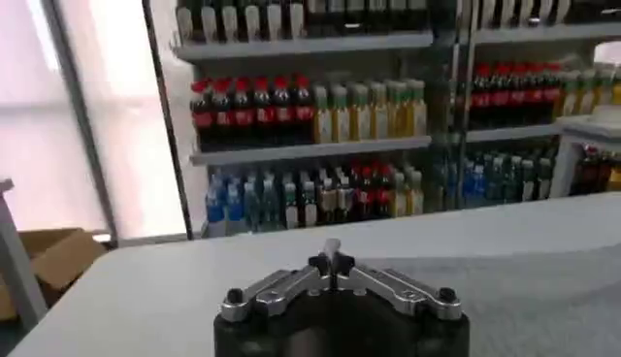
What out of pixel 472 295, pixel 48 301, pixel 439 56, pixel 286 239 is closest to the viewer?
pixel 472 295

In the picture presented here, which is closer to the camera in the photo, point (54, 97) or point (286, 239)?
point (286, 239)

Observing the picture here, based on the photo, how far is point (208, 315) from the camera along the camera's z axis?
28.1 centimetres

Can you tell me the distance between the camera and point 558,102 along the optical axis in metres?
1.272

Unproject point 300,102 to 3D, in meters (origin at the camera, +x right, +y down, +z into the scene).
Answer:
(-0.040, -0.287, 1.148)

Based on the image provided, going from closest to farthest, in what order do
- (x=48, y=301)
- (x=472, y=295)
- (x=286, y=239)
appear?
1. (x=472, y=295)
2. (x=286, y=239)
3. (x=48, y=301)

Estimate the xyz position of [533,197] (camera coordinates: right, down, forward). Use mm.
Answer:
(948, 64, 1358)

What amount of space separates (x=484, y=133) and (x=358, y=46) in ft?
1.953

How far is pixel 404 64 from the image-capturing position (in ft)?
4.887

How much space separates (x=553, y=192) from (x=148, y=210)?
1993 millimetres

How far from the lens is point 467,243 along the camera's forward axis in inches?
14.48

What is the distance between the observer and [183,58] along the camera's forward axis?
107.2 cm

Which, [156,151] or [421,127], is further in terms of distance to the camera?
[156,151]

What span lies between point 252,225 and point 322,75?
0.735m

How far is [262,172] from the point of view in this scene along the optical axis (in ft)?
4.476

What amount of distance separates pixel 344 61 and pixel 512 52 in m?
0.812

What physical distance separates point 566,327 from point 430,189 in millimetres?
1089

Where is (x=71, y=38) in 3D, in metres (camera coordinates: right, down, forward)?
(-1.173, -0.704, 1.552)

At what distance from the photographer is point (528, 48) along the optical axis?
4.970ft

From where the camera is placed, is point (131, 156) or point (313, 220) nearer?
point (313, 220)

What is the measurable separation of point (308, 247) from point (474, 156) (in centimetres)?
127.3

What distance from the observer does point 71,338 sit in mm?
266

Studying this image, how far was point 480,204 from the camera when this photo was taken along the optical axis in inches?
52.45
